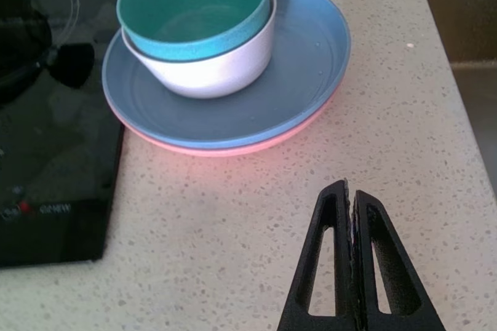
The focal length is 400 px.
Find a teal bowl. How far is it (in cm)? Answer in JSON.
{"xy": [201, 10], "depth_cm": 33.0}
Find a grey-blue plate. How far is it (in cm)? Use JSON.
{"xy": [231, 121], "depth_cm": 32.2}
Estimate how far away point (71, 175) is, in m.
0.311
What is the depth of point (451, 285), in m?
0.271
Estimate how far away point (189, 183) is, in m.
0.306
